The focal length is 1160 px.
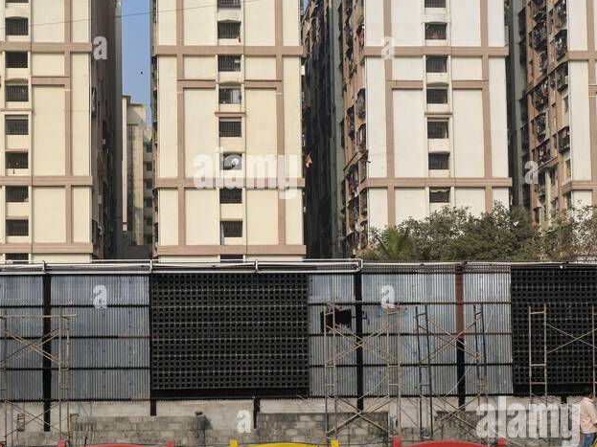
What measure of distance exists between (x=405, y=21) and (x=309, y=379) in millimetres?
41254

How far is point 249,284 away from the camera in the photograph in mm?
32385

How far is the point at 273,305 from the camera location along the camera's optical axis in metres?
32.3

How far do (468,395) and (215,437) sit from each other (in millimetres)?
7107

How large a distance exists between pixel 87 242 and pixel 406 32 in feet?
74.5

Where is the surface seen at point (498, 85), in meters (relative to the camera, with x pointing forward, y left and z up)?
(69.97, -11.99, 8.27)

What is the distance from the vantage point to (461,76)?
69799 millimetres

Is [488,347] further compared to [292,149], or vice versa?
[292,149]

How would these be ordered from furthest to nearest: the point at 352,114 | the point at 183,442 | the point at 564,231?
the point at 352,114 → the point at 564,231 → the point at 183,442

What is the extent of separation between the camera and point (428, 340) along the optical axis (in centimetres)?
3196

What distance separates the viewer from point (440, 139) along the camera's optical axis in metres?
69.8

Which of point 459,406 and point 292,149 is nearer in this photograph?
point 459,406

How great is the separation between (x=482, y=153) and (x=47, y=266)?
42188mm

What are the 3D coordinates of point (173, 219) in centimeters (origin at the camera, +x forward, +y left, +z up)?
(6562, 709, 22)

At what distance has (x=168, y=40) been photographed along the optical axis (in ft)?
220

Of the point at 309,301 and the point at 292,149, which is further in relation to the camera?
the point at 292,149

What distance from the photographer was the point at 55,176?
65606 mm

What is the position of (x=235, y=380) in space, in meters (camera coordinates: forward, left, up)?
(32.03, 1.76, -4.35)

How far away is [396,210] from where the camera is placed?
2698 inches

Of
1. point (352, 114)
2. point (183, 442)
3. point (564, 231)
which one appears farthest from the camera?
point (352, 114)

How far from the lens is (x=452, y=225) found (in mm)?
60905

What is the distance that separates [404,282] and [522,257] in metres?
24.8

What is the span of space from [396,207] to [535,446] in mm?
39272
